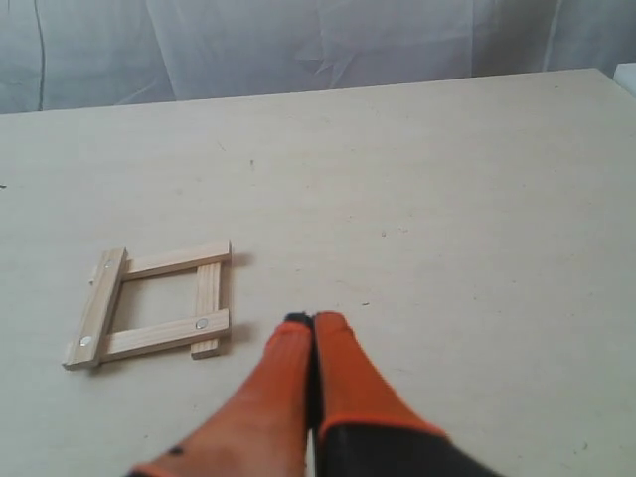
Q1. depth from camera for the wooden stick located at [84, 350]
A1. 322 mm.

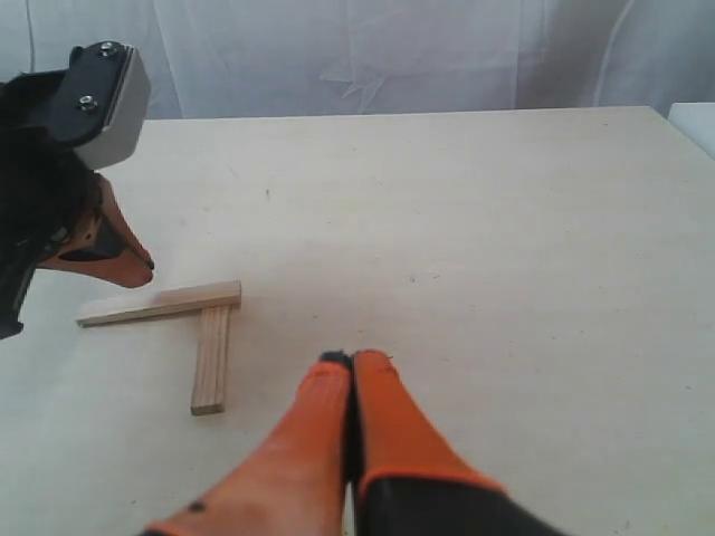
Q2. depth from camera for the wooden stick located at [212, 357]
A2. 347 mm.

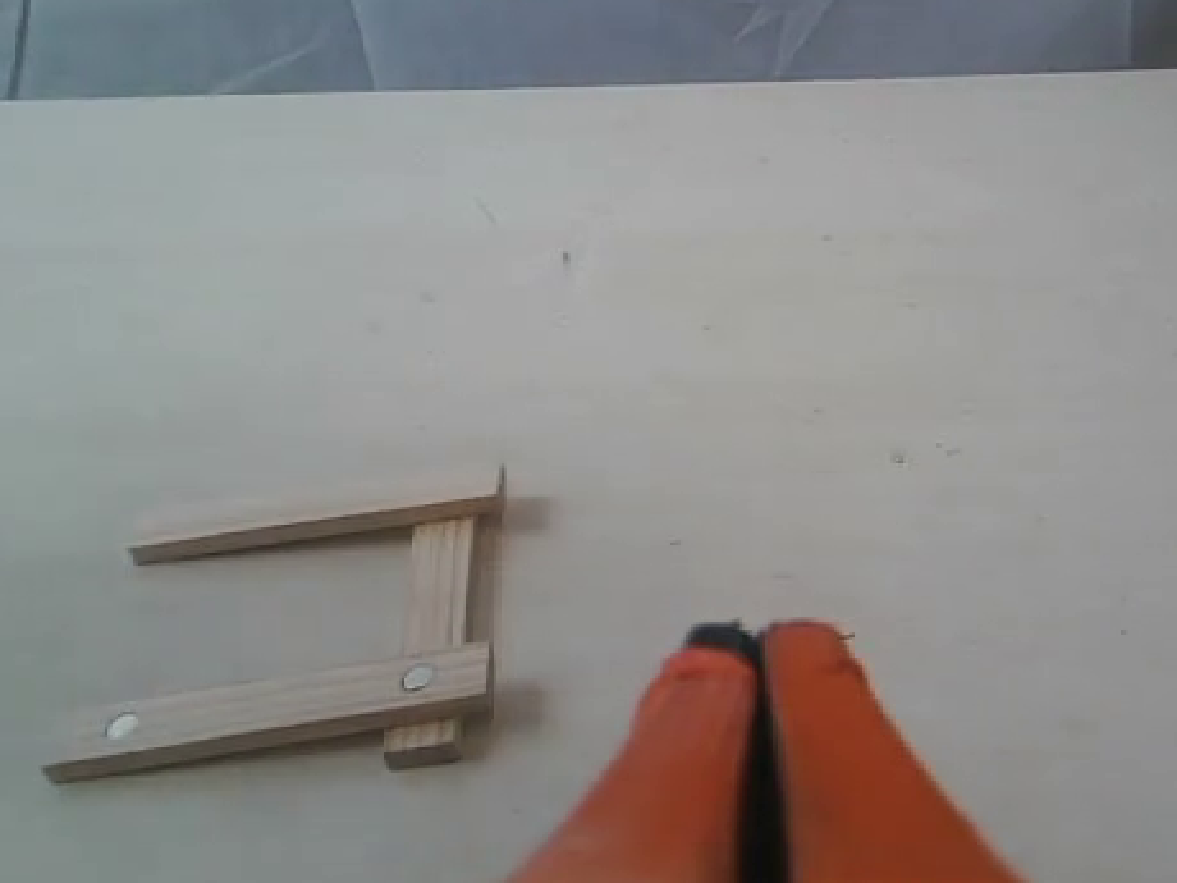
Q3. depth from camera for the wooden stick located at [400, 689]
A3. 329 mm.

